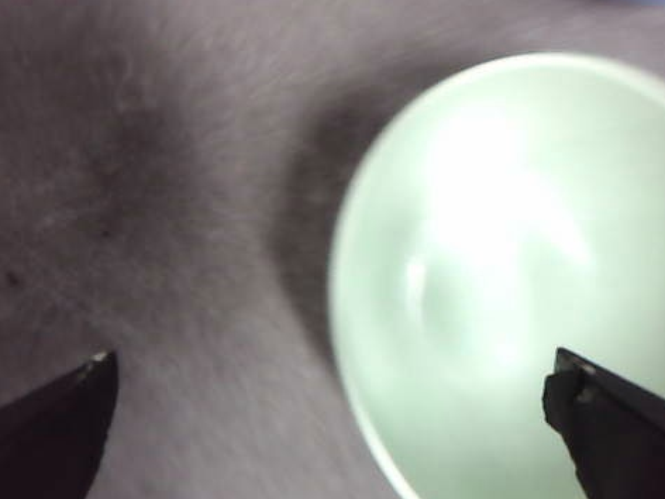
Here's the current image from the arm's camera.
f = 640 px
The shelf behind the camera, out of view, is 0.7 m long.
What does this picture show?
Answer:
A close-up view of a shiny pale green bowl on a greyish, fuzzy-looking surface, with dark gripper fingers at the lower left and right edges.
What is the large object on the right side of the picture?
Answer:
It is a pale green bowl.
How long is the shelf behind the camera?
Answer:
The shelf is 0.7 m long.
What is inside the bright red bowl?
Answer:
The bowl is pale green, not red, and looks empty.
Find the distance between the spot at (474, 291) and the camera. Answer in centimetres.
Answer:
20.9 cm
Tell me the distance from the camera to the spot at (300, 288). Answer in centimetres.
Answer:
20.6 cm
